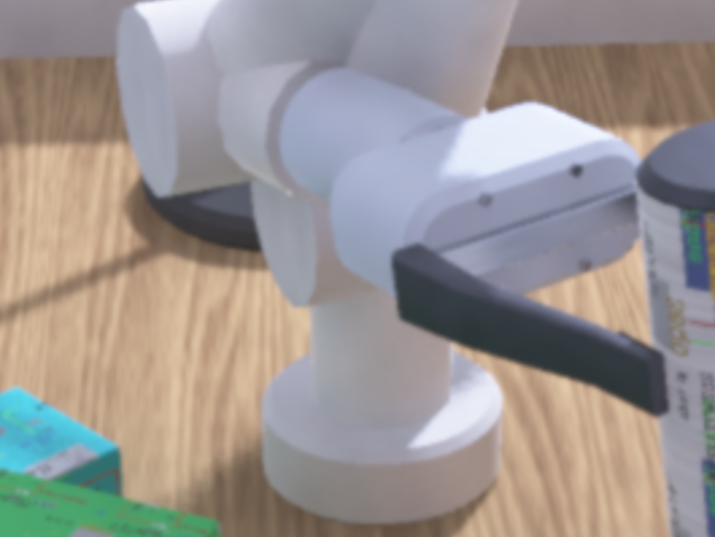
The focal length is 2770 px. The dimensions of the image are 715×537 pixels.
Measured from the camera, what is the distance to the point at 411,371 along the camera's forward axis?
107.5cm

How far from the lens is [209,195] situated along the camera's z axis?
4.278ft

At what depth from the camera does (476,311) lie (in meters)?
0.82

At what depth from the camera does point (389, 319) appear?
106.2 centimetres
